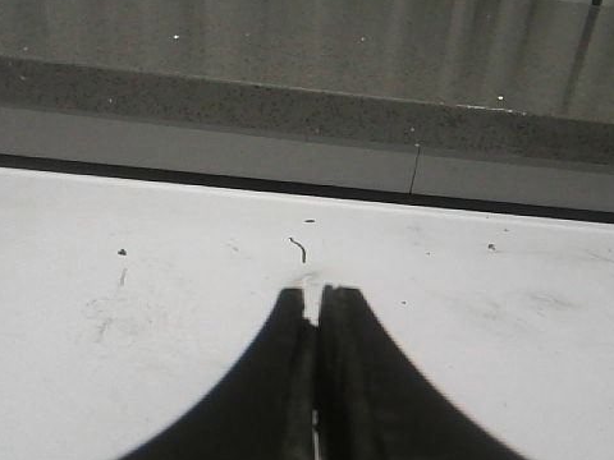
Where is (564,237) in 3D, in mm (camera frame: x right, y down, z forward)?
(216, 6, 523)

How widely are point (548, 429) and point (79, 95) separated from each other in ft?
1.336

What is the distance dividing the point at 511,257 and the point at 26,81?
1.321 feet

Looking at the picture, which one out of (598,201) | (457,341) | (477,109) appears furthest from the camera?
(598,201)

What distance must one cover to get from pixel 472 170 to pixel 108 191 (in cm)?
30.5

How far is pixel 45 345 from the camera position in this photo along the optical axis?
35.5cm

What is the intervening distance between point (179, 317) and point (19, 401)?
0.318ft

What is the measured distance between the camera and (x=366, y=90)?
0.512m

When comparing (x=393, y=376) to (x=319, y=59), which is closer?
(x=393, y=376)

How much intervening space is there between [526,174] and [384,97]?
14.4cm

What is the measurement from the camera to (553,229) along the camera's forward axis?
535mm

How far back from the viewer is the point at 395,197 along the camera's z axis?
55.2 centimetres

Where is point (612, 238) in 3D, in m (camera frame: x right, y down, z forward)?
(0.259, 0.007, 0.531)

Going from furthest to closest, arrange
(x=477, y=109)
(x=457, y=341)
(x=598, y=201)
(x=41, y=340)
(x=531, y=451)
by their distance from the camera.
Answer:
(x=598, y=201), (x=477, y=109), (x=457, y=341), (x=41, y=340), (x=531, y=451)

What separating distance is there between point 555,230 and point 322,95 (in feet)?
0.754

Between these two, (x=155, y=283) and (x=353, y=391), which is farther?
(x=155, y=283)

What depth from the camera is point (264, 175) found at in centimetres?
54.1

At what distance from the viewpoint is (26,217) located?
18.34 inches

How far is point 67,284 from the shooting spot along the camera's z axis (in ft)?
1.323

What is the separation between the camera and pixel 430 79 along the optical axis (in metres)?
0.558

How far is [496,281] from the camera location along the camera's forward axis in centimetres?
45.5

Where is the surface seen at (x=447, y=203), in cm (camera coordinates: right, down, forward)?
(12.4, -2.3, 55.3)

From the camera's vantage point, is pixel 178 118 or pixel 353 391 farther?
pixel 178 118
